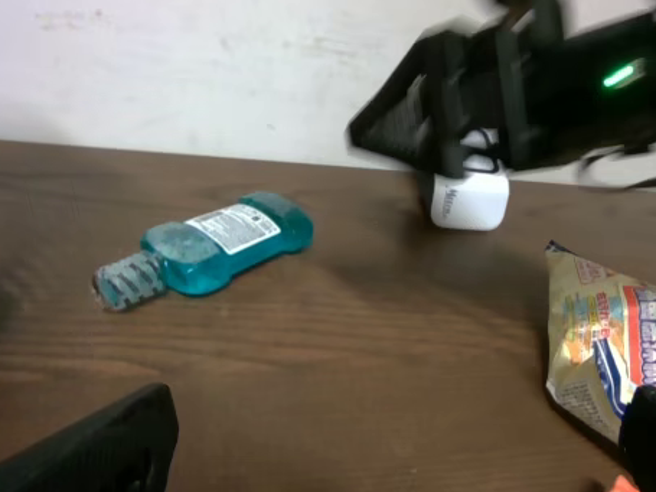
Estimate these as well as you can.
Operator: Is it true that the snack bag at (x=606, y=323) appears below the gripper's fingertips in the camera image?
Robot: no
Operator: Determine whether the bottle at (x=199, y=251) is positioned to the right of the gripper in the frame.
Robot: no
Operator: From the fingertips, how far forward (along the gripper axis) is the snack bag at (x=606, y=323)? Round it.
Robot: approx. 21 cm
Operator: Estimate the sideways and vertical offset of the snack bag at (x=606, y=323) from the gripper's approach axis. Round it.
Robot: right 15 cm; down 13 cm
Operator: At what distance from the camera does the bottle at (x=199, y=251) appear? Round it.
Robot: approx. 35 cm
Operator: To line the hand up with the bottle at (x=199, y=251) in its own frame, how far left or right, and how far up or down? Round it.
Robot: left 15 cm; down 9 cm
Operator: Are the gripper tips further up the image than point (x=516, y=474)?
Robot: yes
